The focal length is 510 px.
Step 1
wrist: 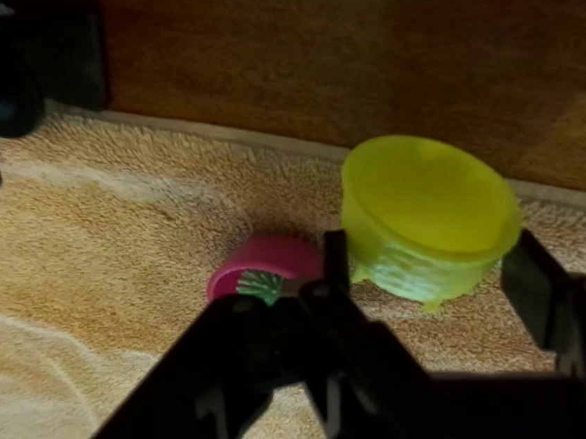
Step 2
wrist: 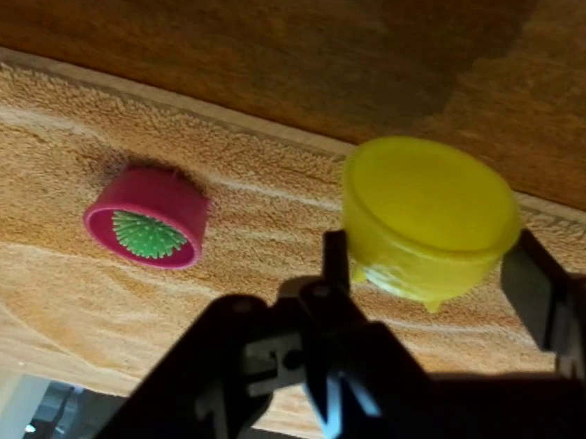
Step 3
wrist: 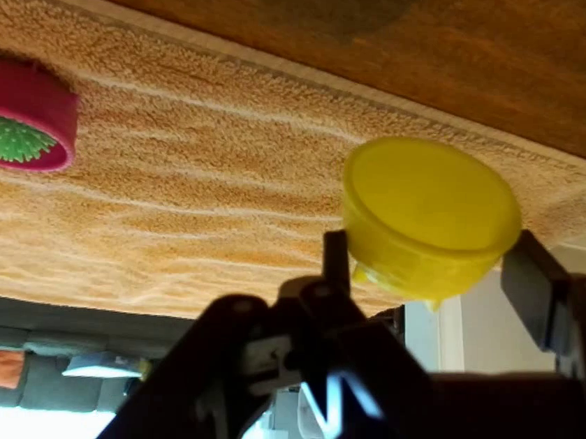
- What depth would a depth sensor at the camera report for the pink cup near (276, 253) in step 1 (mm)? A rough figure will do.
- 238 mm.
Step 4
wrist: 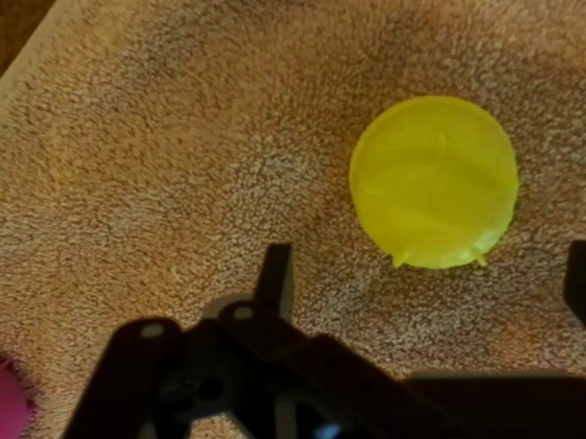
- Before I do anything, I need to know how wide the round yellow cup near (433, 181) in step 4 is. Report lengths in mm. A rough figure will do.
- 59 mm.
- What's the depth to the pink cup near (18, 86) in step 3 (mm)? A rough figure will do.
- 230 mm.
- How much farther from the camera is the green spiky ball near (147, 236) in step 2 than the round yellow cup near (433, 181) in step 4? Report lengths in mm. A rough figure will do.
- 94 mm.
